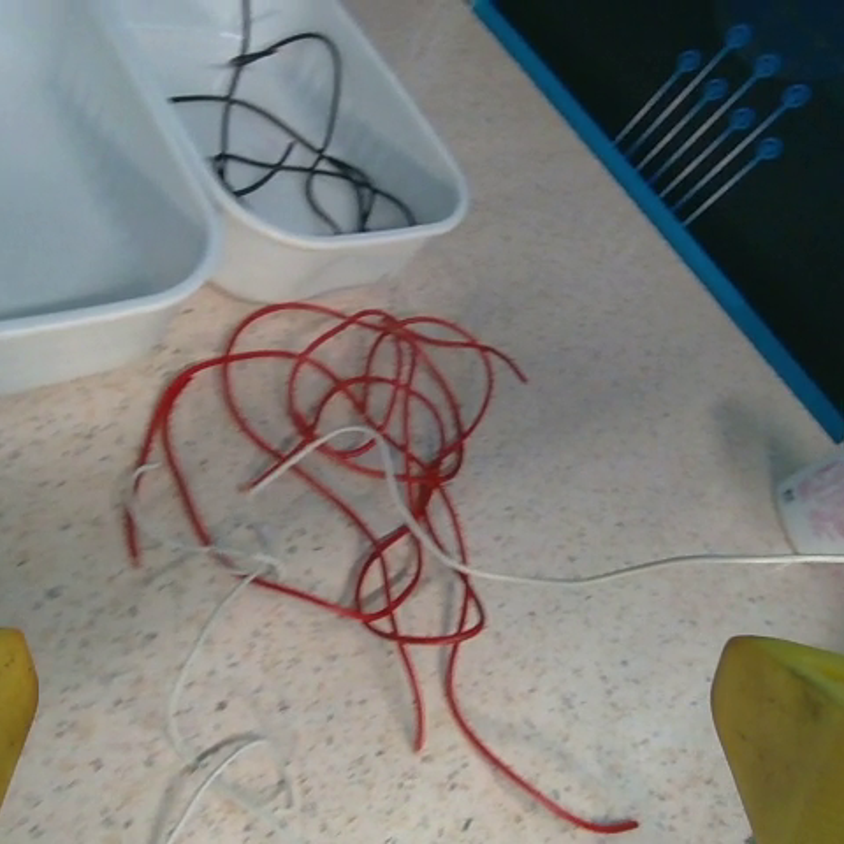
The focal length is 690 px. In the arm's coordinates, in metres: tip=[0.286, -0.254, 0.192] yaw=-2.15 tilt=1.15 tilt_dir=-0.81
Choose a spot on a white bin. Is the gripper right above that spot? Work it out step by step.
White bin: at (282, 255)
Spot straight below the gripper: (129, 805)
Gap right in the picture ≈ 0.015 m
Gap up in the picture ≈ 0.218 m
Picture right, in the arm's axes = (cos(yaw), sin(yaw)) = (cos(-2.15), sin(-2.15)) = (-0.547, -0.837)
Picture up, in the arm's axes = (-sin(yaw), cos(yaw)) = (0.837, -0.547)
Move = gap right × picture right + gap up × picture up = 0.015 × (-0.547, -0.837) + 0.218 × (0.837, -0.547) = (0.174, -0.132) m
Goal = tip + move = (0.286, -0.254) + (0.174, -0.132) = (0.460, -0.386) m
Distance to move = √(0.174² + (-0.132)²) = 0.218 m
Lined up (within 0.02 m)? 0.218 ≥ 0.02, so no
